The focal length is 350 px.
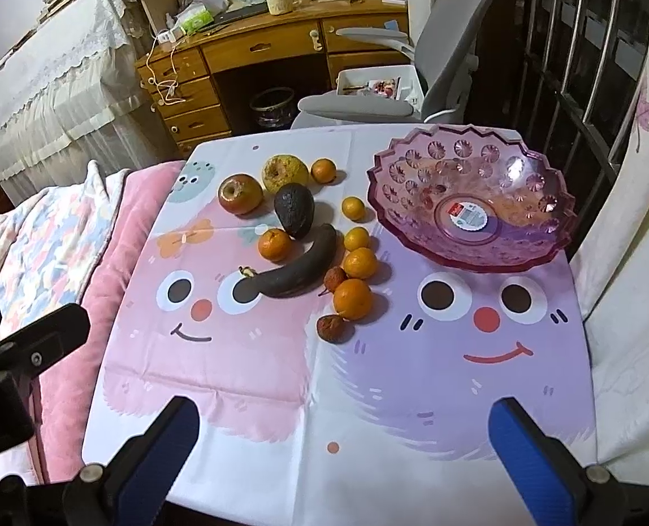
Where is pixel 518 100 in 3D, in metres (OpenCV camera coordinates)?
(0.538, -0.481, 0.797)

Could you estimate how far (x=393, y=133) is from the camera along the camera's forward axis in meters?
0.594

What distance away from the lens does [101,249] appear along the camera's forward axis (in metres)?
0.769

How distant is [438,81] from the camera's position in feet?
2.058

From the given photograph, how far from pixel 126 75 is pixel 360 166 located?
4.619 feet

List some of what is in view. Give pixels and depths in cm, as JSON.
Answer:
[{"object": "purple bowl", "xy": [473, 203], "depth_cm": 46.4}, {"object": "table", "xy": [240, 481], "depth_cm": 31.1}, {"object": "banana", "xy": [300, 266], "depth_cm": 42.4}]

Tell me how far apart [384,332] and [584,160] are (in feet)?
1.673

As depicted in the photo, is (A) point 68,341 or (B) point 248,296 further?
(B) point 248,296

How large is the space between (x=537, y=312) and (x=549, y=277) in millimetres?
58

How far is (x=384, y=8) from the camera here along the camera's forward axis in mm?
971

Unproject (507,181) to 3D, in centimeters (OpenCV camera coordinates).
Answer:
(26.7, -12.7, 45.0)

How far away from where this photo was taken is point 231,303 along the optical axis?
1.454 ft

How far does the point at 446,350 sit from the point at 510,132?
1.506 ft

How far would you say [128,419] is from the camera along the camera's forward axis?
373 millimetres

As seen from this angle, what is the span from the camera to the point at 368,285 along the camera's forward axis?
420 millimetres

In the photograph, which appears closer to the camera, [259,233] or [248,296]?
[248,296]

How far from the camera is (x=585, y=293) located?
0.331 m

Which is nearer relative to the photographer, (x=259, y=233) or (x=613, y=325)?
(x=613, y=325)
